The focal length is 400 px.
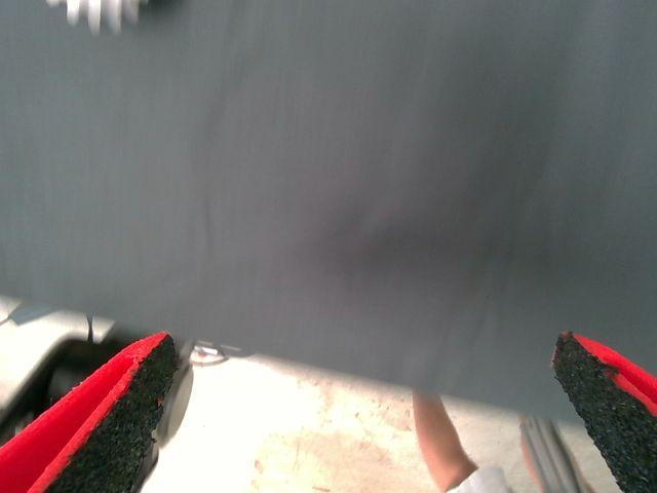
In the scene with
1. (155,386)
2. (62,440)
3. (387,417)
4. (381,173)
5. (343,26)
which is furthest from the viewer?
(387,417)

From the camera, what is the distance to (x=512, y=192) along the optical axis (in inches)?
7.40

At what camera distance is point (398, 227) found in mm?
201

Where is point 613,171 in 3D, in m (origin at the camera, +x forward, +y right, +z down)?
(0.180, 0.130, -0.038)

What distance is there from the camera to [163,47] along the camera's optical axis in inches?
6.37

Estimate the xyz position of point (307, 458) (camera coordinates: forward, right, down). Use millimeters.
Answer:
(1846, -109, 959)

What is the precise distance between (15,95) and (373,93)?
0.521 ft

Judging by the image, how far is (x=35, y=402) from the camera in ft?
1.520

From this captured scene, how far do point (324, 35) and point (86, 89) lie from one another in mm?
108

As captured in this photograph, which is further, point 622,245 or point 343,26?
point 622,245

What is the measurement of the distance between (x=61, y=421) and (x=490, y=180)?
18.1cm

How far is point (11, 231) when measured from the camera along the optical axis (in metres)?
0.212

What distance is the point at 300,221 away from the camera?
0.665ft

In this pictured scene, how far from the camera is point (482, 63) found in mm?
160

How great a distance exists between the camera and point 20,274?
0.751ft

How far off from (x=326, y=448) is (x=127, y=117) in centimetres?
187.7

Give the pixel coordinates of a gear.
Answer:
(98, 11)

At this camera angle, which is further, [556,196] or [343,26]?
[556,196]
